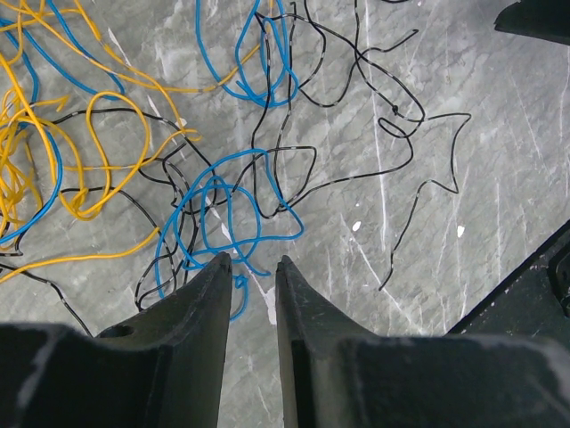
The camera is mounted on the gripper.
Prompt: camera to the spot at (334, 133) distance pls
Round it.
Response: roughly 11 in

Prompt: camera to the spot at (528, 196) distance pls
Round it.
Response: roughly 14 in

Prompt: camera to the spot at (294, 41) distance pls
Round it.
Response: roughly 10 in

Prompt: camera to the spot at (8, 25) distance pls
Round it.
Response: roughly 7 in

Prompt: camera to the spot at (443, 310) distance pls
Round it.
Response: roughly 13 in

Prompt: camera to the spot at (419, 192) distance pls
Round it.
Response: roughly 12 in

